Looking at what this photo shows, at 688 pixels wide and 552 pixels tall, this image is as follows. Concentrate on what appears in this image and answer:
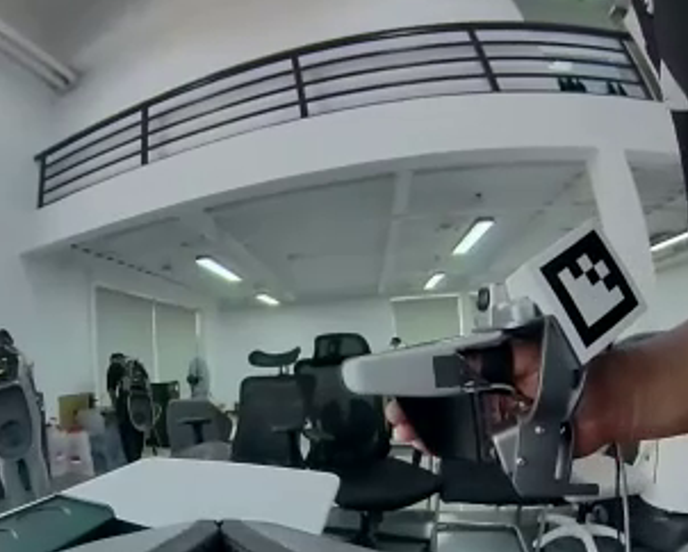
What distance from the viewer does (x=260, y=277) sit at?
227.24 inches

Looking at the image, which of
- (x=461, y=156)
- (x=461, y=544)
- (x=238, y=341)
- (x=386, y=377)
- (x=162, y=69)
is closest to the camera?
(x=386, y=377)

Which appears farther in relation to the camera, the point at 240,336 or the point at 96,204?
the point at 240,336

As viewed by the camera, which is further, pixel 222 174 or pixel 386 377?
pixel 222 174

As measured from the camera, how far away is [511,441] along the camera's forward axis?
207mm

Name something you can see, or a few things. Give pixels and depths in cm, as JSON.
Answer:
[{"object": "box", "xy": [21, 528], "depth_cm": 24.6}]

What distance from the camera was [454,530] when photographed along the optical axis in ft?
6.093

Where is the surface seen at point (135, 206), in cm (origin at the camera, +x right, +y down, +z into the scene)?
(-185.5, -73.1, 281.8)

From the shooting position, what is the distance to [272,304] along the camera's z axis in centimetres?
710.0

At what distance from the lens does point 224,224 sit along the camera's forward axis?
3.919m

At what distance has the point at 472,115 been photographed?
2.729 meters

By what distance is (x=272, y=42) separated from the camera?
10.721 feet

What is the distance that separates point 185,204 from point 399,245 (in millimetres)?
3252

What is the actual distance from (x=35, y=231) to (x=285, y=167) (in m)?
2.971

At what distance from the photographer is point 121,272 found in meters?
4.758

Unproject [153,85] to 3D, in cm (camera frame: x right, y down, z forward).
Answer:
(-191.9, -225.8, 334.9)

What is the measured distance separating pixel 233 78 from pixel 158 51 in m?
1.270

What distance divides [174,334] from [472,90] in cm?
608.1
